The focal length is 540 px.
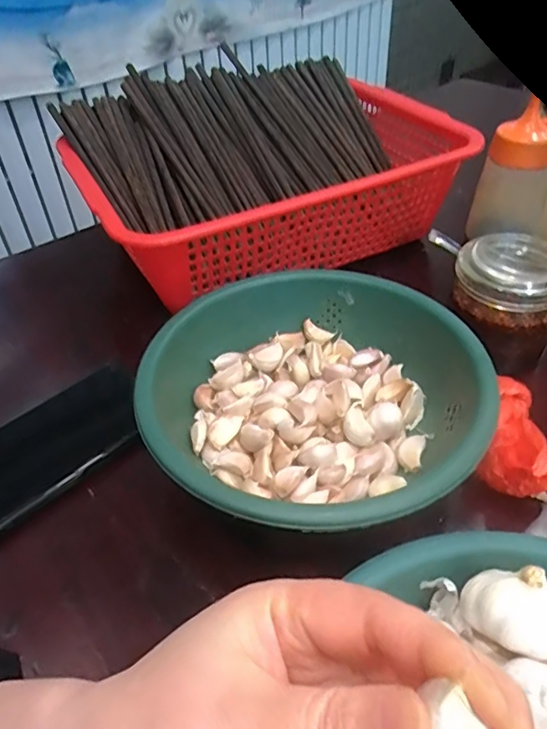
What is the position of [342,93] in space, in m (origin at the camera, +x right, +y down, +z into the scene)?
(0.080, -0.316, 0.634)

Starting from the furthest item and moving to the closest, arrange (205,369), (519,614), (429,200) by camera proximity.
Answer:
(429,200) > (205,369) > (519,614)

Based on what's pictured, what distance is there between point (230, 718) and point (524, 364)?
0.38 m

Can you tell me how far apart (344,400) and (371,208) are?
20.8 cm

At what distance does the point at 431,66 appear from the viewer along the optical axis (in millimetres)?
1870

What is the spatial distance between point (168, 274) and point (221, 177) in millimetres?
162

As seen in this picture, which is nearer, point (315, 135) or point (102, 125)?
point (102, 125)

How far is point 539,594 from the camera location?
23.8 cm

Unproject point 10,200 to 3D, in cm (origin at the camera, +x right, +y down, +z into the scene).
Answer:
(-71.1, -44.4, 147.0)

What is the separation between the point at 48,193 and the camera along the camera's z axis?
4.873ft

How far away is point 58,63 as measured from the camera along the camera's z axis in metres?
1.13

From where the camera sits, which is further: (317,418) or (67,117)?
(67,117)

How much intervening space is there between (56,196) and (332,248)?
1.23 meters

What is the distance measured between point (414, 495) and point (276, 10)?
1.42m

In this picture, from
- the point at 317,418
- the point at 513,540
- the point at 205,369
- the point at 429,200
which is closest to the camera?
the point at 513,540

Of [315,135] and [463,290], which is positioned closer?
[463,290]

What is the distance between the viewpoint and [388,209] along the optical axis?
0.51 meters

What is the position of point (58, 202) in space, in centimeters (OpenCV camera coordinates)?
(-60.4, -45.6, 153.2)

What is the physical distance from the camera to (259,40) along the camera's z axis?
4.556 feet

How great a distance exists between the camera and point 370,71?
168.2cm

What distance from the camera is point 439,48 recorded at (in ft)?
5.98

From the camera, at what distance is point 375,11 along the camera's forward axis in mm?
1527

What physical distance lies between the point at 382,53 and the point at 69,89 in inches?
37.69
